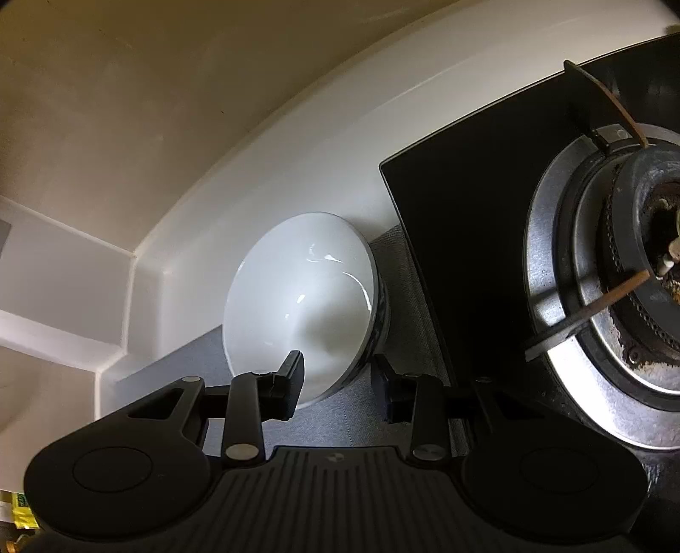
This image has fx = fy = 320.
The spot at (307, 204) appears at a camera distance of 0.288 metres.
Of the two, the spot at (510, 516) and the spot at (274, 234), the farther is the spot at (274, 234).
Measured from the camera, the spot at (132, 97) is 0.213 metres away.
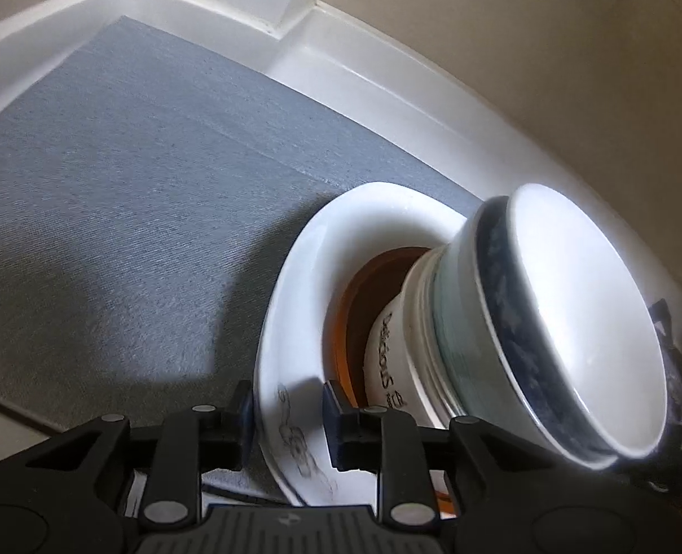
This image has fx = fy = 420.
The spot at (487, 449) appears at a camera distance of 0.081 metres.
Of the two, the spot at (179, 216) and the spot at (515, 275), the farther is the spot at (179, 216).
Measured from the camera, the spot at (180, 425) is 0.087 metres away.
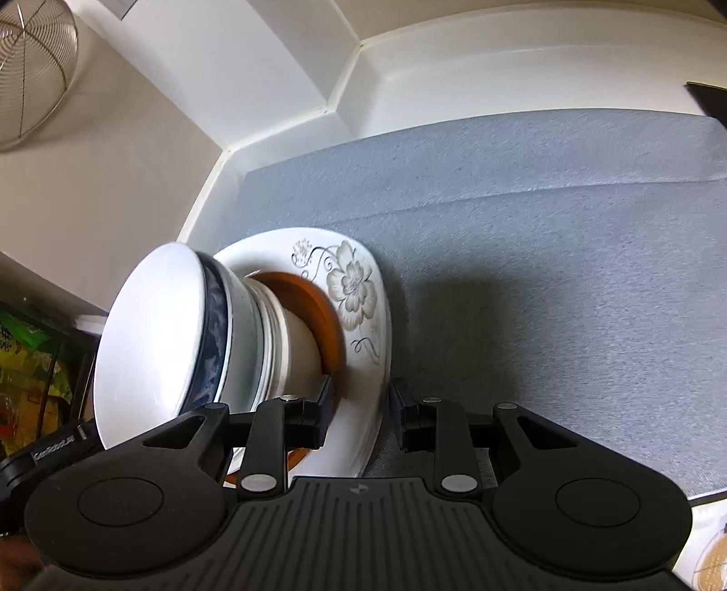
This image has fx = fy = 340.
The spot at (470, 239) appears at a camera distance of 0.209 metres.
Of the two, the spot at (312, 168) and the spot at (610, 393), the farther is the spot at (312, 168).
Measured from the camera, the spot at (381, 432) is 0.186 metres away.
